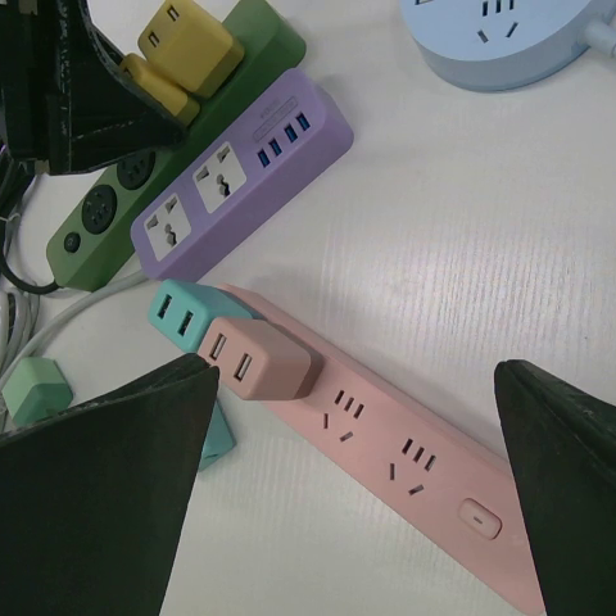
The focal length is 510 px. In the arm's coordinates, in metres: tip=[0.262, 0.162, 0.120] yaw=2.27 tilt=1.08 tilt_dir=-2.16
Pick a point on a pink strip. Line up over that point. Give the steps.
Pink strip: pixel (417, 467)
Where the gripper would land: (465, 371)
Gap right in the picture ≈ -0.015 m
Gap up in the picture ≈ -0.042 m
Picture right, in the arm's axes = (cos(yaw), sin(yaw)) = (cos(2.27), sin(2.27)) = (-0.644, 0.765)
Picture up, in the arm's axes = (-sin(yaw), cos(yaw)) = (-0.765, -0.644)
Move = gap right × picture right + gap up × picture up = -0.015 × (-0.644, 0.765) + (-0.042) × (-0.765, -0.644) = (0.042, 0.016) m
Goal = tip + move = (0.262, 0.162) + (0.042, 0.016) = (0.304, 0.178) m
Length of the move = √(0.042² + 0.016²) = 0.045 m
Already lined up (within 0.02 m)? 0.045 ≥ 0.02, so no
